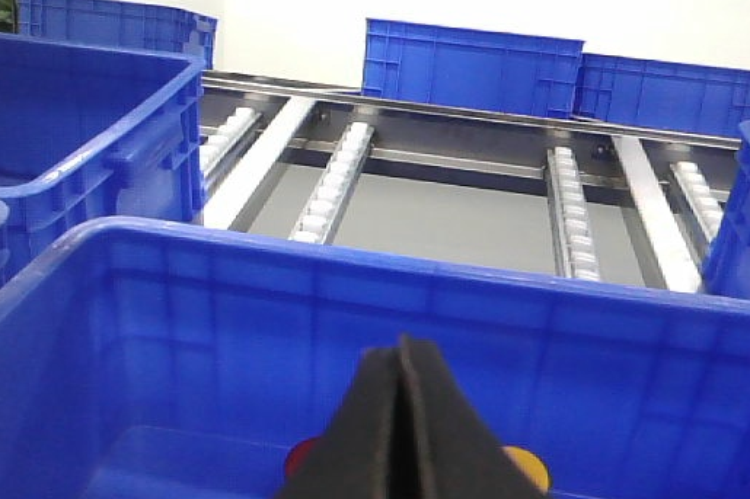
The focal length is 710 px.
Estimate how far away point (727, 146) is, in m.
0.968
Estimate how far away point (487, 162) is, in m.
1.017
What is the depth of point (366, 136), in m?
0.979
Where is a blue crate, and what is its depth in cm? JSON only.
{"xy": [504, 73], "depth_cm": 128.6}
